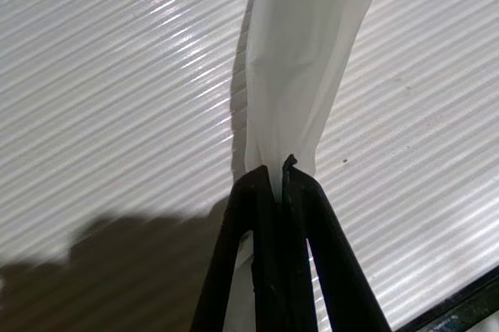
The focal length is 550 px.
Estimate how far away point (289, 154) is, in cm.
14.1
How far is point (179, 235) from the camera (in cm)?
15.6
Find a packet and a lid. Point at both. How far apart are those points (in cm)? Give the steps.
Packet: at (310, 30), depth ≈ 15.5 cm
Lid: at (69, 155), depth ≈ 16.7 cm
Difference in the image plane ≈ 7.9 cm
Depth difference = 16.7 - 15.5 = 1.2 cm
Total distance = √(difference in the image plane² + depth difference²) = √(7.9² + 1.2²) = 8.0 cm
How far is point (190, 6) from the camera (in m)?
0.179
